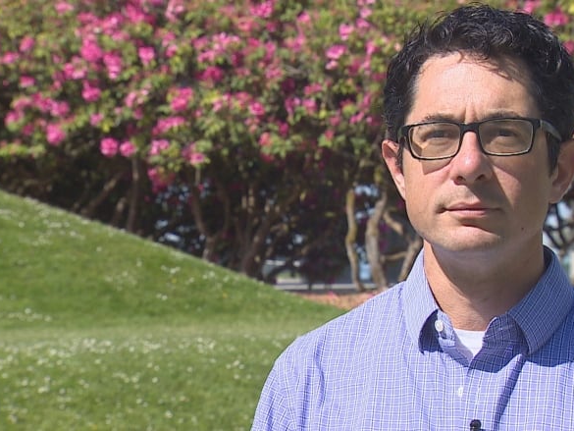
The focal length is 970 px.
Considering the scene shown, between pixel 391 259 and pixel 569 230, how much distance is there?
9.07ft

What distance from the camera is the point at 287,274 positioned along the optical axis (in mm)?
14040

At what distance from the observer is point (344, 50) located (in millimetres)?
9930

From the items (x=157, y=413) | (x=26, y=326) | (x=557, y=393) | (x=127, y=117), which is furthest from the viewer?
(x=127, y=117)

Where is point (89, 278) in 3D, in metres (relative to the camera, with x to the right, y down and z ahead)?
(-1.82, 0.58, 9.01)

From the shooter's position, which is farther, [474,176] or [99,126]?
[99,126]

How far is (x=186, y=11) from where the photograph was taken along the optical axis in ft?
36.3

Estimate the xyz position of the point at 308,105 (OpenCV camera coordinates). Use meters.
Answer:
(0.23, -1.17, 10.30)

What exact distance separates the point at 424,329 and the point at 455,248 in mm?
155

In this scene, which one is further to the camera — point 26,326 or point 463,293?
point 26,326

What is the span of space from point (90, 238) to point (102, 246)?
0.82 feet

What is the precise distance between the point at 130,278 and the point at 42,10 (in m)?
4.21

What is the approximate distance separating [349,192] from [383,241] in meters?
2.04

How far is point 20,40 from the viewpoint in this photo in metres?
11.8

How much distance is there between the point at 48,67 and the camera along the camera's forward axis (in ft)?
37.4

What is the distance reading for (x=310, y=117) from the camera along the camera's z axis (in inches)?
415

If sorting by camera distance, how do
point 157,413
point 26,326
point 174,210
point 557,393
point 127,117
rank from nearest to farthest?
point 557,393 → point 157,413 → point 26,326 → point 127,117 → point 174,210

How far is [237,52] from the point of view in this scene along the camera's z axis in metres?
10.7

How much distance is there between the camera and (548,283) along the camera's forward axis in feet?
4.81

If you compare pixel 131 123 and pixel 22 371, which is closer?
pixel 22 371

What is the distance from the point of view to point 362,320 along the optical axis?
1.60 meters

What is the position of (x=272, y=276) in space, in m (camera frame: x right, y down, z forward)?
(-0.20, 0.84, 13.35)

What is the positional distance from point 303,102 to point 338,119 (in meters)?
0.42
